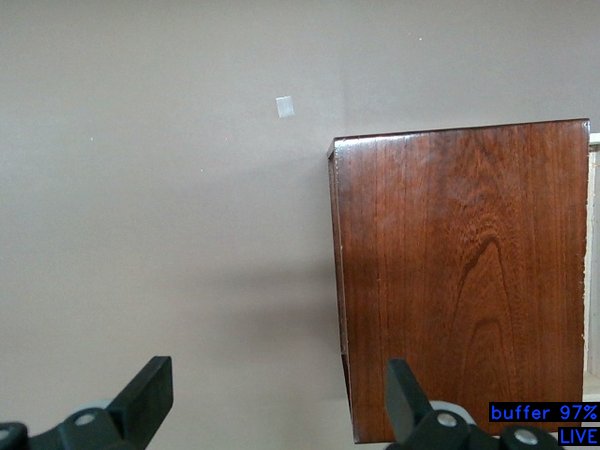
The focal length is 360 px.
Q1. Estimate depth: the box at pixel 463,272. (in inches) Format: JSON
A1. {"result_in": 14.9}

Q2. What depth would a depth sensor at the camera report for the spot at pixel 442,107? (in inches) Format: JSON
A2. {"result_in": 22.0}

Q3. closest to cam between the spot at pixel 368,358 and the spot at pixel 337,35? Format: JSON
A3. {"result": "spot at pixel 368,358"}

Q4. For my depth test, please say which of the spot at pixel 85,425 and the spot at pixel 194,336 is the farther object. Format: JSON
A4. {"result": "spot at pixel 194,336"}

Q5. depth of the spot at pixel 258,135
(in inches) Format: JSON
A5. {"result_in": 22.5}

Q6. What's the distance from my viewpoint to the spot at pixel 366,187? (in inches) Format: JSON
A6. {"result_in": 14.6}

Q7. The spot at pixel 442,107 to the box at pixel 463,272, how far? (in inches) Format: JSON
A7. {"result_in": 11.7}

